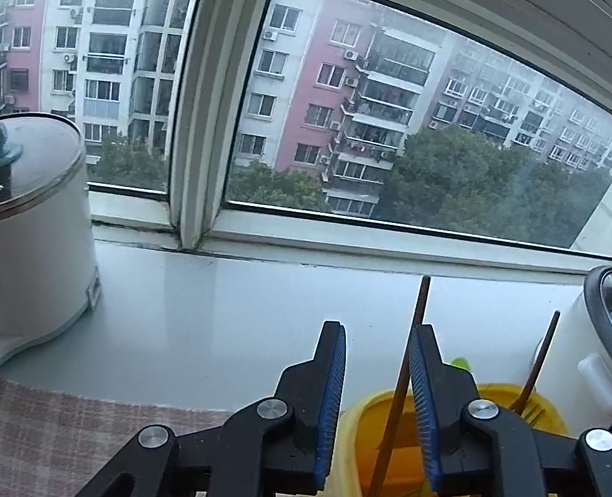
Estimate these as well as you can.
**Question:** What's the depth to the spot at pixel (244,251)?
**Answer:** The distance from the camera to the spot at pixel (244,251) is 0.467 meters.

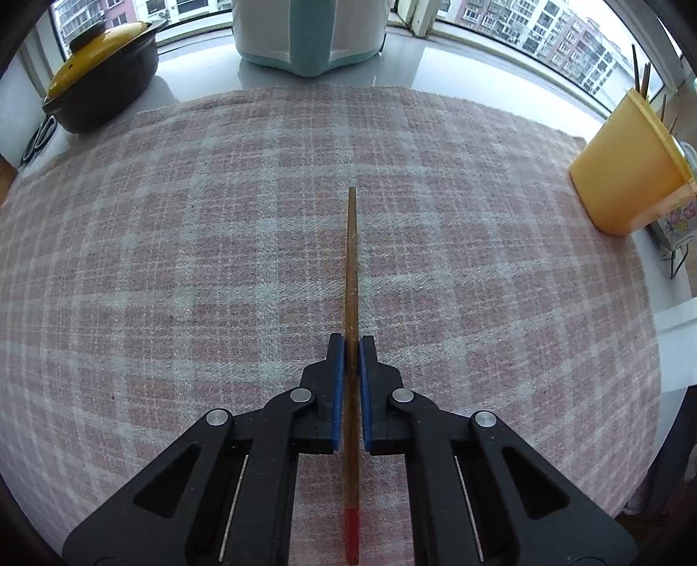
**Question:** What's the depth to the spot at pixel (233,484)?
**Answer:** The distance from the camera to the spot at pixel (233,484) is 0.052 meters.

